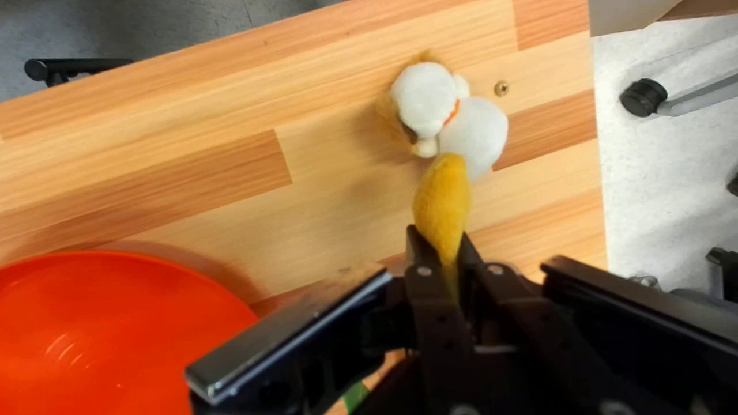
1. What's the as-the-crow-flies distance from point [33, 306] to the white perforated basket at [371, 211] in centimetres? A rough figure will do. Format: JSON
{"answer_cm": null}
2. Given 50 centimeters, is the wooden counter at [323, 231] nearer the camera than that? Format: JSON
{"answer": true}
